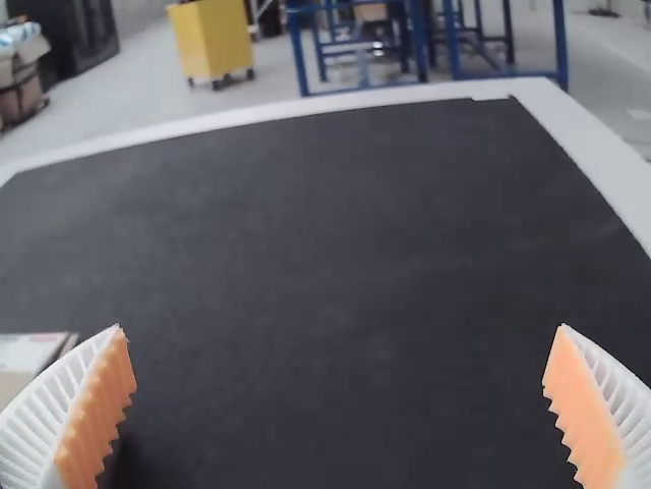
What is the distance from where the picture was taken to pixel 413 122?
84.2cm

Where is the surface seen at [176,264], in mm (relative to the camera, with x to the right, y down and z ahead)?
(-160, 8, 557)

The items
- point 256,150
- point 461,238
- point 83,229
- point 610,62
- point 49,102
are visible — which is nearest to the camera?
point 461,238

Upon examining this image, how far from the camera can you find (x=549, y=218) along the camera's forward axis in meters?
0.529

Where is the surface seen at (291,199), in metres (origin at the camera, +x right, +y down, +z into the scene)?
(-0.049, -0.067, 0.654)

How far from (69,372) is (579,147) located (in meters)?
0.718

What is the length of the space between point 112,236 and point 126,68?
646.1cm

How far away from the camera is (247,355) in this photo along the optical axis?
41.6cm

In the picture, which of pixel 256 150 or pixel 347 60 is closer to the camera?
pixel 256 150

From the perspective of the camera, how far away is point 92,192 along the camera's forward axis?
2.643 ft

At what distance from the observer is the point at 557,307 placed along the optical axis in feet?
1.337

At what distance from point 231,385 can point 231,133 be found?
2.074 ft

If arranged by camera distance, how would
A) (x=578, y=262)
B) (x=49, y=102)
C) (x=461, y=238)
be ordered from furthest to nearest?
(x=49, y=102), (x=461, y=238), (x=578, y=262)

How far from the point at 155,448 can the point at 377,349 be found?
0.175 meters

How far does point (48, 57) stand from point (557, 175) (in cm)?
733.2

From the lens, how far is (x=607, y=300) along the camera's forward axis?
402 millimetres

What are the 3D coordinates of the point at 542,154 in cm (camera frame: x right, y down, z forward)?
(27.2, -13.3, 67.4)

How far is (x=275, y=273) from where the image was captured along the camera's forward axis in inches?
20.26

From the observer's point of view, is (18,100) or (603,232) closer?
(603,232)

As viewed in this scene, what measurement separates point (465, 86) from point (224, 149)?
1.571ft

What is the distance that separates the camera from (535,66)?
12.302 feet

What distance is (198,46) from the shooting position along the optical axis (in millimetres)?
4465

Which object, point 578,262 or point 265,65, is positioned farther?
point 265,65
